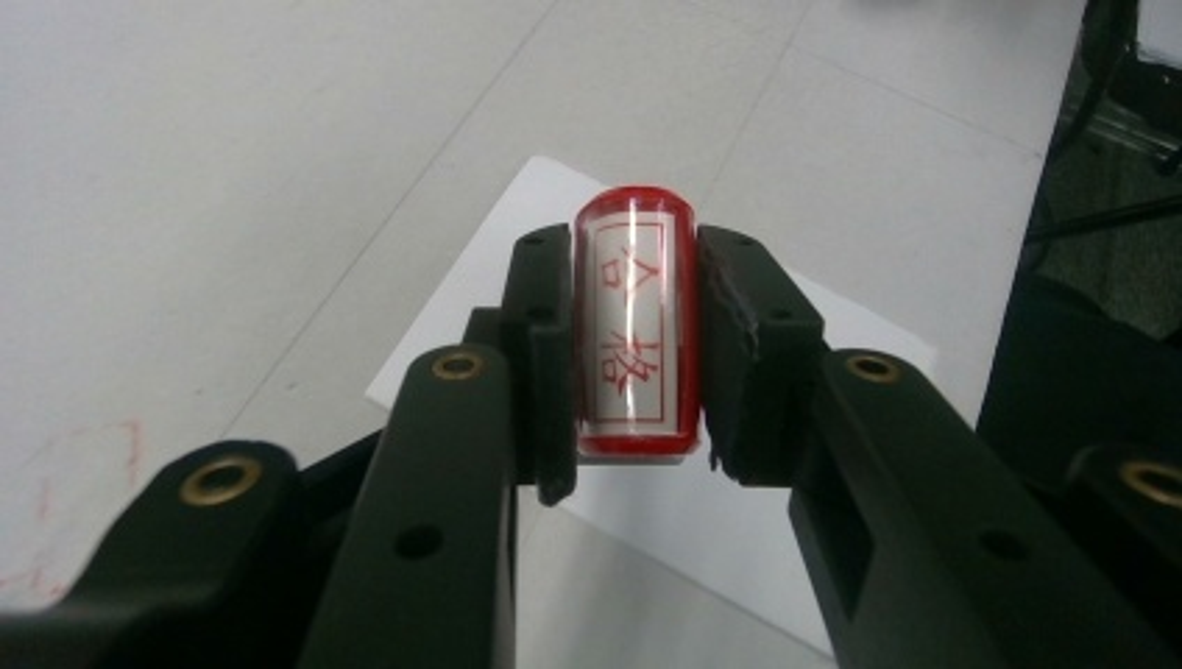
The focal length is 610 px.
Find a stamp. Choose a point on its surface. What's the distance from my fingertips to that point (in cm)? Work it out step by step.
Where the fingertips would meet: at (617, 308), depth ≈ 10.8 cm
Stamp: at (636, 327), depth ≈ 10.3 cm
Forward = object depth − fingertip depth = 10.3 − 10.8 = -0.5 cm
Right of the fingertips ≈ 0.3 cm
Down from the fingertips ≈ 0.3 cm
Distance = √(forward² + right² + down²) = √((-0.5)² + 0.3² + 0.3²) = 0.7 cm
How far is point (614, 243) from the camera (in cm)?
10.7
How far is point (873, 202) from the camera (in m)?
0.219
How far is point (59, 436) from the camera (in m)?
0.173
